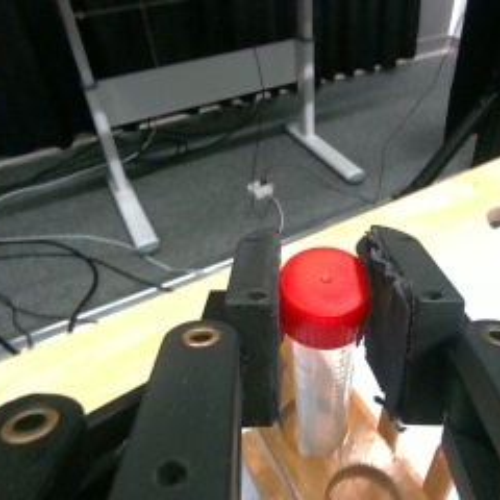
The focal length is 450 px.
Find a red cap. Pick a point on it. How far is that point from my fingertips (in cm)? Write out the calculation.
Where the fingertips would meet: pixel (319, 280), depth ≈ 11.4 cm
Red cap: pixel (326, 296), depth ≈ 8.4 cm
Ahead = object depth − fingertip depth = 8.4 − 11.4 = -3.0 cm
Right of the fingertips ≈ -0.1 cm
Down from the fingertips ≈ 0.1 cm
Total distance = √(ahead² + right² + down²) = √((-3.0)² + (-0.1)² + 0.1²) = 3.0 cm
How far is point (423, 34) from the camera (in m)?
2.461
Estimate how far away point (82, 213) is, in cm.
152.4
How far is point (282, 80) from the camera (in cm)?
166.6
